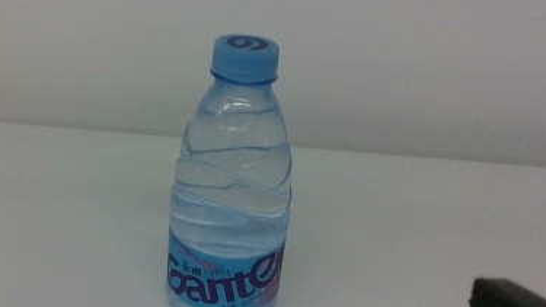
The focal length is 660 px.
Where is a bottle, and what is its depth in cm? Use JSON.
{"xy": [230, 189], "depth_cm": 33.0}
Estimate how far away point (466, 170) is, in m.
0.602
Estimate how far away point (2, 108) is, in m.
0.640
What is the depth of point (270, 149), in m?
0.327
